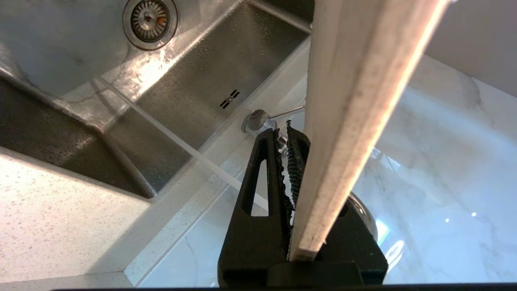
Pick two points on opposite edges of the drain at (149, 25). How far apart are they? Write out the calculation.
True size: about 10.9 cm
Endpoints: (123, 25), (177, 25)
Size in pixels = 177 - 123 = 54 px
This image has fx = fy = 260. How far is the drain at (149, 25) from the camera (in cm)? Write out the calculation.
Distance from the camera = focal length * true size / size in pixels = 260 * 10.9 / 54 = 52.5 cm
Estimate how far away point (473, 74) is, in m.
0.61
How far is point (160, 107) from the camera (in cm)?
56.5
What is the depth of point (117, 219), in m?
0.43
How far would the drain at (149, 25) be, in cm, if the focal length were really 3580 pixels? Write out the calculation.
Distance from the camera = focal length * true size / size in pixels = 3580 * 10.9 / 54 = 722.6 cm
